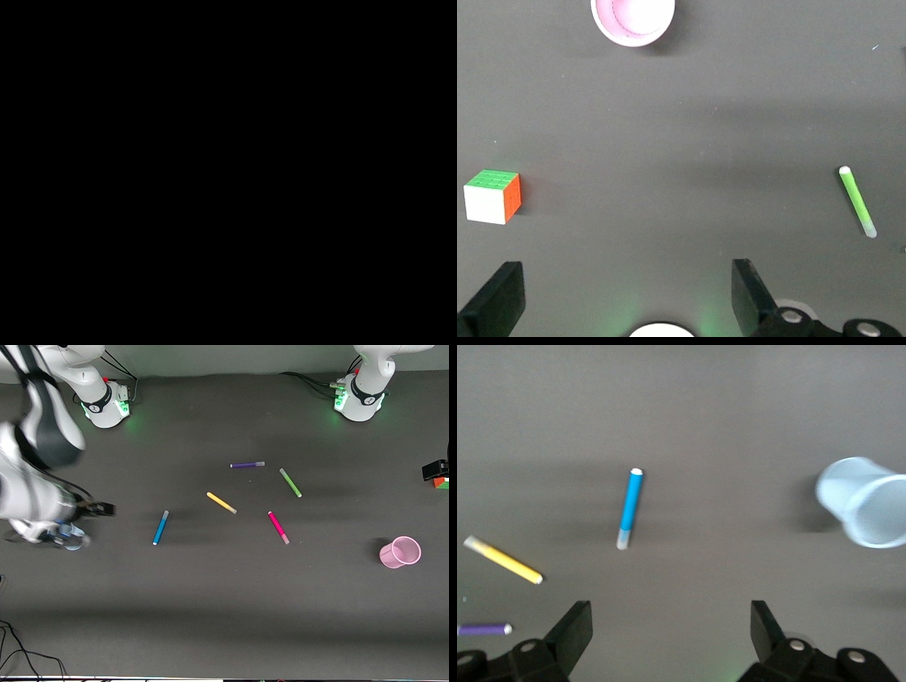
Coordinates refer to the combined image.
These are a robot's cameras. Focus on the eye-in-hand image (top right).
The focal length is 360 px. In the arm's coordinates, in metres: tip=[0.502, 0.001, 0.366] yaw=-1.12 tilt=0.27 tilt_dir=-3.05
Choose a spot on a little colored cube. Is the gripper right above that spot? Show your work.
Little colored cube: at (492, 196)
Going straight down, the gripper lands at: (668, 106)
Error right in the image ≈ -0.265 m
Error up in the image ≈ -0.128 m
Image right, in the arm's axes = (cos(yaw), sin(yaw)) = (cos(-1.12), sin(-1.12)) = (0.436, -0.900)
Image up, in the arm's axes = (-sin(yaw), cos(yaw)) = (0.900, 0.436)
Move = error right · image right + error up · image up = -0.265 · (0.436, -0.900) + (-0.128) · (0.900, 0.436) = (-0.231, 0.183) m
New position = tip + move = (0.502, 0.001) + (-0.231, 0.183) = (0.271, 0.184) m
Length of the move = √((-0.231)² + 0.183²) = 0.295 m
Lined up (within 0.02 m)? 0.295 ≥ 0.02, so no
